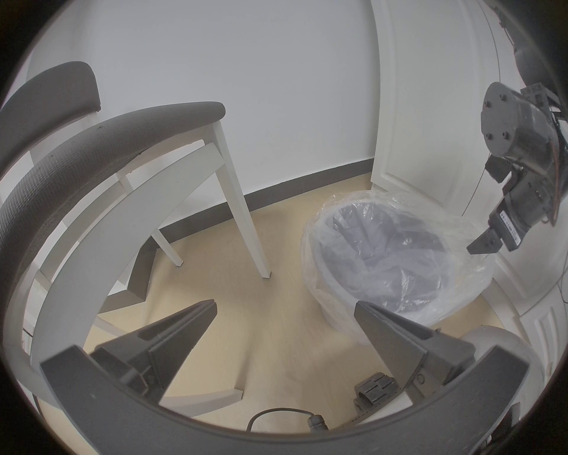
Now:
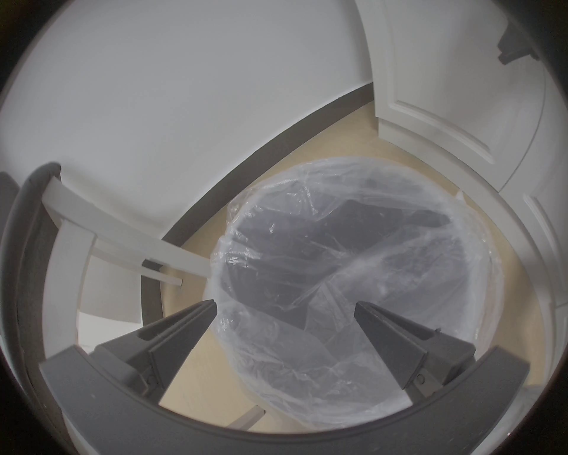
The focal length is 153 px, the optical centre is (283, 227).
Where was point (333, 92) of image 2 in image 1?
[345, 159]
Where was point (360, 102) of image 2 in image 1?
[362, 171]
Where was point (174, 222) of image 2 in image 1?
[197, 210]
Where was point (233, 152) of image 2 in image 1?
[267, 177]
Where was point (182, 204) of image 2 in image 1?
[212, 199]
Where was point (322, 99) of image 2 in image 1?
[337, 162]
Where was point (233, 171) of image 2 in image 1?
[260, 191]
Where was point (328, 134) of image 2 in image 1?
[334, 188]
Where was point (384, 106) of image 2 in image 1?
[377, 175]
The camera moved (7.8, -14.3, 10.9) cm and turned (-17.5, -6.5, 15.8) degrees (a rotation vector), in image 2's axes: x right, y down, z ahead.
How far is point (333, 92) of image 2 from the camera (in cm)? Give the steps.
In image 1: (345, 159)
Lens distortion: too large to triangulate
Depth: about 44.9 cm
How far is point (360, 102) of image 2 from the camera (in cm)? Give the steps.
In image 1: (362, 171)
Lens distortion: too large to triangulate
Depth: about 52.1 cm
